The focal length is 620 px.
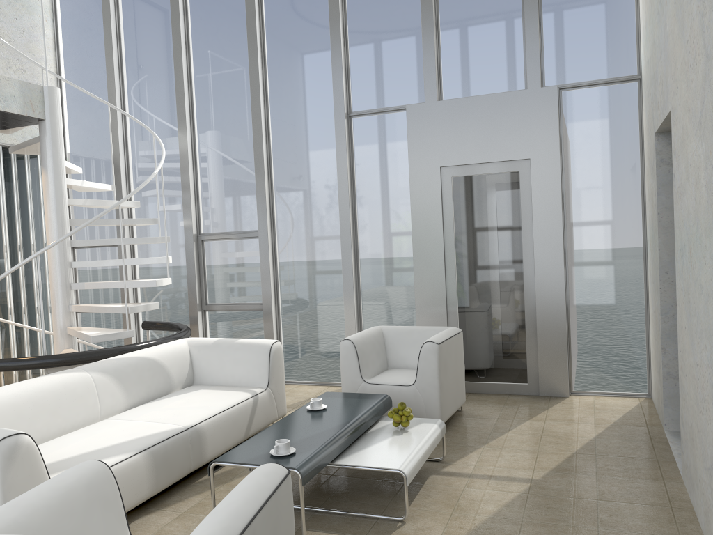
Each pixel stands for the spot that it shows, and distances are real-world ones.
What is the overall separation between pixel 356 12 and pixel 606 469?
4598mm

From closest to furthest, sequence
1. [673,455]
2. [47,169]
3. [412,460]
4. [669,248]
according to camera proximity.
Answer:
[412,460]
[673,455]
[669,248]
[47,169]

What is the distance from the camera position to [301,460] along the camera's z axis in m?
3.04

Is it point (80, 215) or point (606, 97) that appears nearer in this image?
point (606, 97)

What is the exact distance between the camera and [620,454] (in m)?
3.97

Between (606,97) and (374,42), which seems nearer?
(606,97)

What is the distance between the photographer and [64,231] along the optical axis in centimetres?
569

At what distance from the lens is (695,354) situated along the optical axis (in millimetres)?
2944

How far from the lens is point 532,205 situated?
17.8 ft

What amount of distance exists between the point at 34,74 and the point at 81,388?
4.69 m

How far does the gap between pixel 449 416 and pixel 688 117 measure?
2668 mm

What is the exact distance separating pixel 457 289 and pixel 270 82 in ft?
9.41

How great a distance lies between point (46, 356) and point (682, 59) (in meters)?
4.64

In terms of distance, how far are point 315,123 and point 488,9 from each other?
1.95m

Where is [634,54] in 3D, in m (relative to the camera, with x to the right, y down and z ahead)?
(2.33, -1.78, 5.17)

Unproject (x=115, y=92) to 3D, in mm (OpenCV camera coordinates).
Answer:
(-2702, -1967, 6936)

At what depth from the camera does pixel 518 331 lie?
18.2ft

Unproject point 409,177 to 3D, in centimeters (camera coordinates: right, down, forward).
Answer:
(50, -85, 579)

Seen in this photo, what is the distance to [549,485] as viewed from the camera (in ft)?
11.6

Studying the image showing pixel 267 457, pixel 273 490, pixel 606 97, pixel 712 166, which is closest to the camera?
pixel 273 490

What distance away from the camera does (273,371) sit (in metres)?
4.79

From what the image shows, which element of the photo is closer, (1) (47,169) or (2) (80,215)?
(1) (47,169)

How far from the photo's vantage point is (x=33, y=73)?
7004 mm
